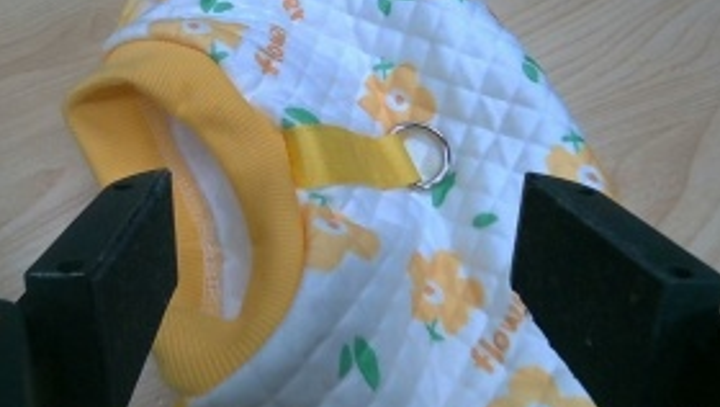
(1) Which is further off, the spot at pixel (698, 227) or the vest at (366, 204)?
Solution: The spot at pixel (698, 227)
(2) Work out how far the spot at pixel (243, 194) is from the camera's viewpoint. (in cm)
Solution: Roughly 16.0 centimetres
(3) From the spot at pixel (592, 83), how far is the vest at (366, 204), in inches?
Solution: Roughly 5.0 inches
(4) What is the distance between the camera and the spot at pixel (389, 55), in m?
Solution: Roughly 0.204 metres
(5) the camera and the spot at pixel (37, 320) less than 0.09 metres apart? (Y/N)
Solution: Y
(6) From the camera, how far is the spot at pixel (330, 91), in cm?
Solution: Roughly 18.7 centimetres
